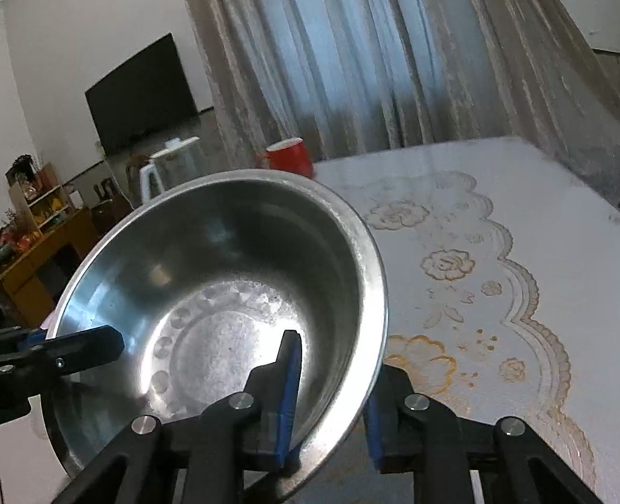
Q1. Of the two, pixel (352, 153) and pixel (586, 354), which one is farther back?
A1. pixel (352, 153)

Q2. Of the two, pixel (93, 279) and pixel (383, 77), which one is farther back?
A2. pixel (383, 77)

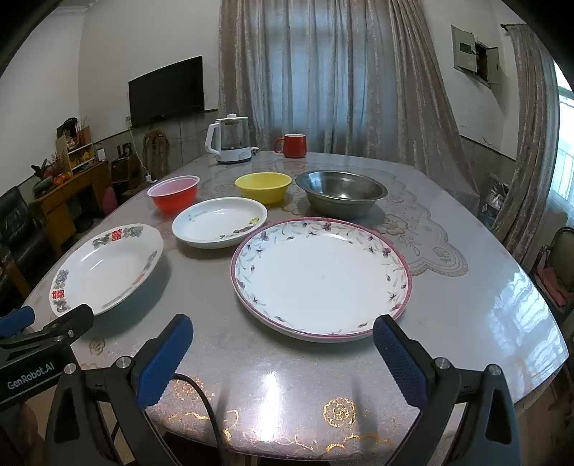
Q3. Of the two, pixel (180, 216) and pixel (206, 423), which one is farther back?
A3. pixel (180, 216)

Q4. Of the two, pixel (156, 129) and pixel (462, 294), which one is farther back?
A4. pixel (156, 129)

